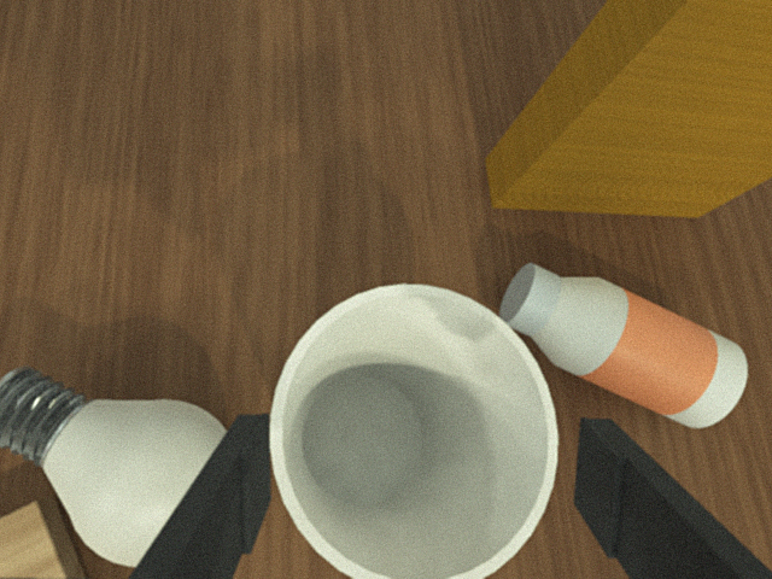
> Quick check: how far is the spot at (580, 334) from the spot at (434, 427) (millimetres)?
72 mm
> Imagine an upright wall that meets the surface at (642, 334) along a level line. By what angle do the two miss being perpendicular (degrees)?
10°
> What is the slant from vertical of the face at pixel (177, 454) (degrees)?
63°
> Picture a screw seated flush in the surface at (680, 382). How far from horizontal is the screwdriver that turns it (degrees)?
50°
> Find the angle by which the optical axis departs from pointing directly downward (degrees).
23°
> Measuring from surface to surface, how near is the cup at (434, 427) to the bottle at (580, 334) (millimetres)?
45 mm
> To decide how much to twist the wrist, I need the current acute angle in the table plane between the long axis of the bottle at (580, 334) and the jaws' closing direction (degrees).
21°
